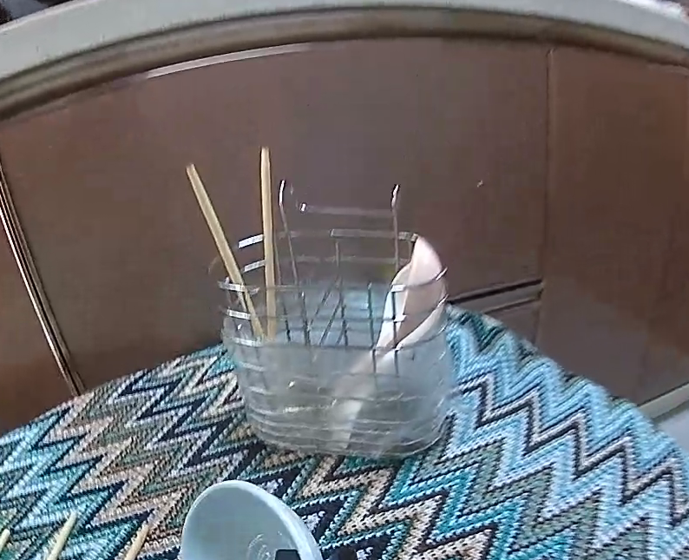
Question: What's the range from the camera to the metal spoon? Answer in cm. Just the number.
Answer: Metal spoon not visible.

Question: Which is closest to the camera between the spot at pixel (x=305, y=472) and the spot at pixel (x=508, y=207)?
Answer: spot at pixel (x=305, y=472)

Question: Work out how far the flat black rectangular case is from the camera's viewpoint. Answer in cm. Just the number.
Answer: Not in the image.

